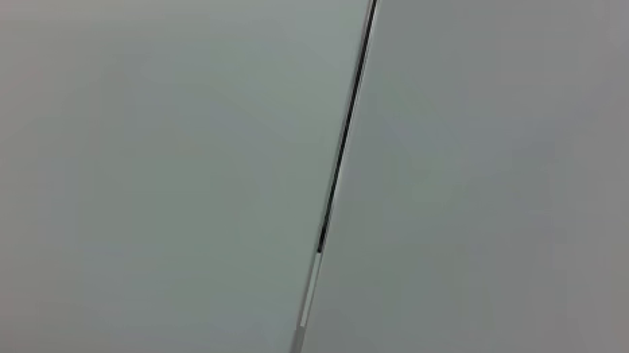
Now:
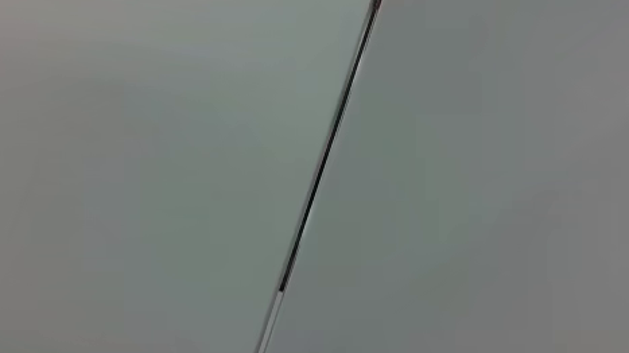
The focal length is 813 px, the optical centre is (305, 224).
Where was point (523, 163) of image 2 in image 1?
[553, 73]
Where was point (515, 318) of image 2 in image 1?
[559, 228]
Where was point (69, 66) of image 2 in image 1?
[92, 26]
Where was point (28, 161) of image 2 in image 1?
[64, 123]
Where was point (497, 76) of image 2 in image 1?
out of view
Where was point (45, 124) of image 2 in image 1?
[75, 86]
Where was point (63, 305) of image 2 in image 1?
[115, 260]
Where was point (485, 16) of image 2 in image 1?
out of view
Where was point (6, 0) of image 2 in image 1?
out of view
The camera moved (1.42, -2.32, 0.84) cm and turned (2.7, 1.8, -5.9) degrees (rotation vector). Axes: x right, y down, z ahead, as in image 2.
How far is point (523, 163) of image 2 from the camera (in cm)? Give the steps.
Match in image 1: (553, 73)
Lens distortion: small
Without the rotation = (553, 73) rotated by (-2.7, -1.8, 5.9) degrees = (536, 138)
Parallax in y = 138 − 163 = -25 px
Pixels from centre = 138 − 224 = -86 px
Depth = (focal length × move down − pixels from centre × move ahead) ÷ parallax = (813 × (-2.32) − (-86) × 0.84) ÷ (-25) = (-1886.16 − (-72.24)) ÷ (-25) = -1813.92 ÷ (-25) = 72.6 cm
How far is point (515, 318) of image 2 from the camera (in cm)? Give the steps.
Match in image 1: (559, 228)
Lens distortion: small
Without the rotation = (559, 228) rotated by (-2.7, -1.8, 5.9) degrees = (528, 291)
Parallax in y = 291 − 318 = -27 px
Pixels from centre = 291 − 224 = 67 px
Depth = (focal length × move down − pixels from centre × move ahead) ÷ parallax = (813 × (-2.32) − 67 × 0.84) ÷ (-27) = (-1886.16 − 56.28) ÷ (-27) = -1942.44 ÷ (-27) = 71.9 cm
